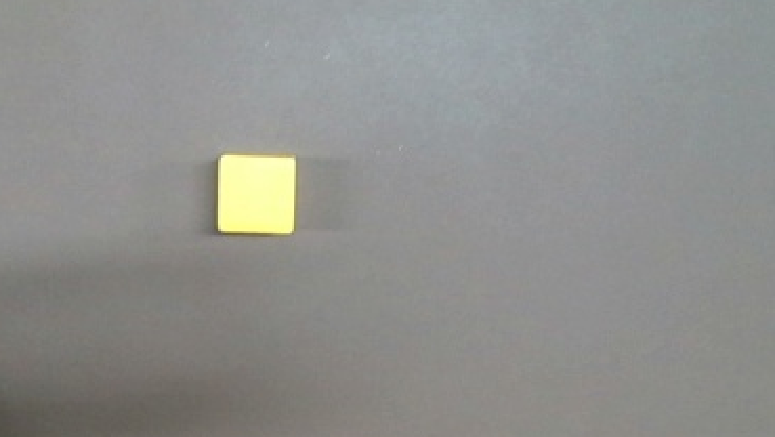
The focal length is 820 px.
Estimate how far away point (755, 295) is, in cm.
60.2
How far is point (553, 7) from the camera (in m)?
0.553
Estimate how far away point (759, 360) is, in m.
0.615
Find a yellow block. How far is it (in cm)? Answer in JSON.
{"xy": [257, 183], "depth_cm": 53.4}
